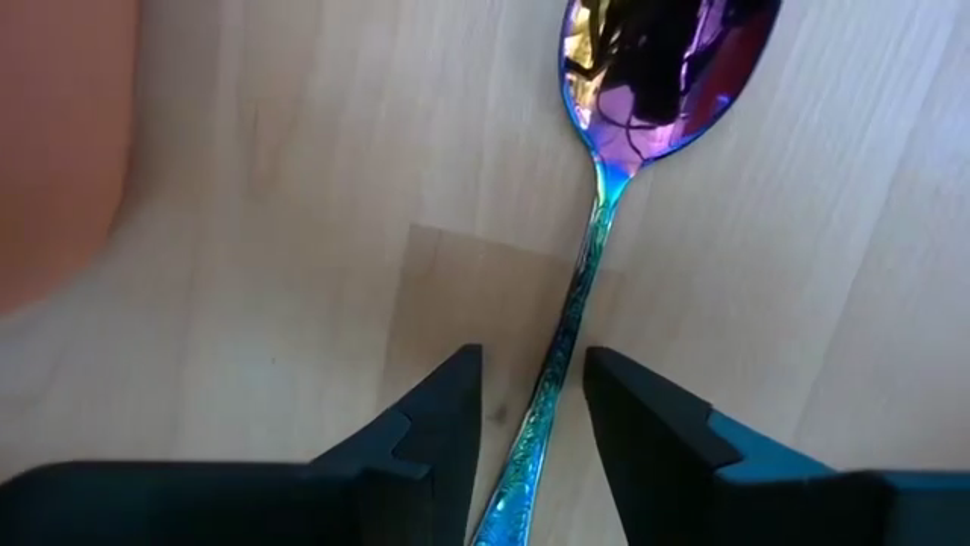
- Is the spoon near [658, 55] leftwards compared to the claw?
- no
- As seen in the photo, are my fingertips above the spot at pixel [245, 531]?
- yes
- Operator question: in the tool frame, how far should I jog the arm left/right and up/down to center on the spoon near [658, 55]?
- 0.9 inches right, then 2.5 inches up
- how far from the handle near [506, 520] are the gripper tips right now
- 1.5 inches
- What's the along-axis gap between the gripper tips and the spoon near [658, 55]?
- 0.2 inches
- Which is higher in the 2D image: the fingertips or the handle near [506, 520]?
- the fingertips
